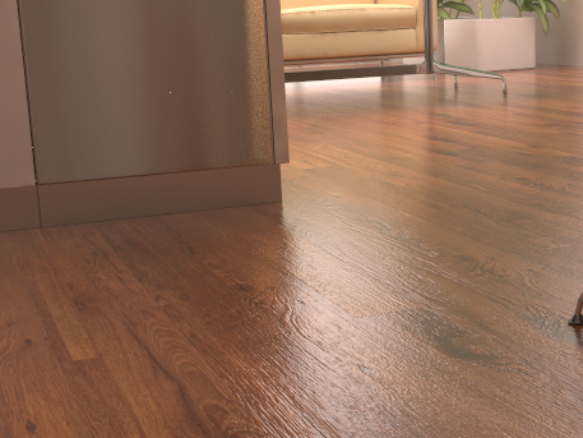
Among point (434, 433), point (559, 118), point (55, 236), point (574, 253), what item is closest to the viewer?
point (434, 433)

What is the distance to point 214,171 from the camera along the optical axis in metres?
2.56

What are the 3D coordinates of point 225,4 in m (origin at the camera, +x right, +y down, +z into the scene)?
(-0.14, -0.47, 2.48)

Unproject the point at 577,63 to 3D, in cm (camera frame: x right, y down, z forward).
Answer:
(175, -96, 680)

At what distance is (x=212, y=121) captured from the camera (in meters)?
2.51

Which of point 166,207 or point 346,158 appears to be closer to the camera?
point 166,207

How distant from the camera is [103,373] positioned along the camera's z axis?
1.45m

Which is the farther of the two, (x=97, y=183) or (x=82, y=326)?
(x=97, y=183)

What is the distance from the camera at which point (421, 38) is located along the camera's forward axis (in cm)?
614

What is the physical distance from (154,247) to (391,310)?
69 cm

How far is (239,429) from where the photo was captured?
1.23 meters

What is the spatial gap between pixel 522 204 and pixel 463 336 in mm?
966

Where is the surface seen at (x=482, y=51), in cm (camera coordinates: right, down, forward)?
(112, -98, 654)

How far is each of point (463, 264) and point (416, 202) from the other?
2.03 feet

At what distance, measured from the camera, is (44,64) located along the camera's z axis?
239cm

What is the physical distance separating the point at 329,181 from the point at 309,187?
3.3 inches

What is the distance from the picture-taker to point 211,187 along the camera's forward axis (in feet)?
8.39

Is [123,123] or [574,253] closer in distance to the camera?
[574,253]

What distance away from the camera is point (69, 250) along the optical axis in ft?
7.23

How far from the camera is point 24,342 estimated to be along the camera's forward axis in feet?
5.28

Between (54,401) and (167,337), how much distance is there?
259 mm

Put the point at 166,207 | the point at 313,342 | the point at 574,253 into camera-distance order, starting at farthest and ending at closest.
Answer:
1. the point at 166,207
2. the point at 574,253
3. the point at 313,342

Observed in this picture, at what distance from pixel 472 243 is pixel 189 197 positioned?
74 centimetres
